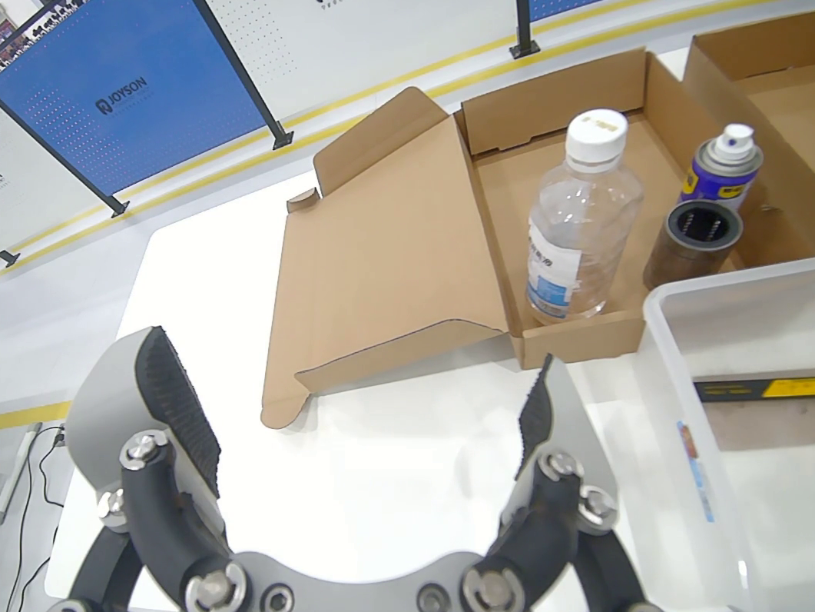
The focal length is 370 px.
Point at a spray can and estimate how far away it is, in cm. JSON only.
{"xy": [725, 171], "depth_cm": 25.1}
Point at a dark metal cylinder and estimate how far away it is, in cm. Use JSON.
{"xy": [688, 248], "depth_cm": 25.9}
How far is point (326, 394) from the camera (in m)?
0.397
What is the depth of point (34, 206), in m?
2.687
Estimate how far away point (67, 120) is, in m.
2.185
